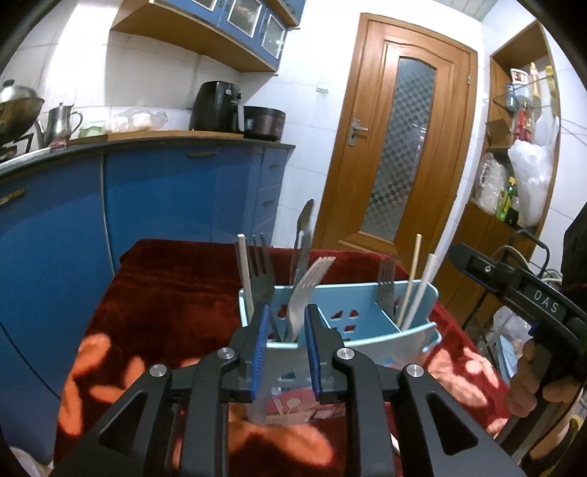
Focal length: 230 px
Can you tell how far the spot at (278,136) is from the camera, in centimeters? Roughly 129 cm.
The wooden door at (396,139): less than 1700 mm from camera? Yes.
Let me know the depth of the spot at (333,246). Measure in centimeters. Roughly 159 cm.
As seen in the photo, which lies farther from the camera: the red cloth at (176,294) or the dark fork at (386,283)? The red cloth.
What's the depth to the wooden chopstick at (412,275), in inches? Roughly 8 in.
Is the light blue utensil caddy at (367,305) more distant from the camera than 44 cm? No.
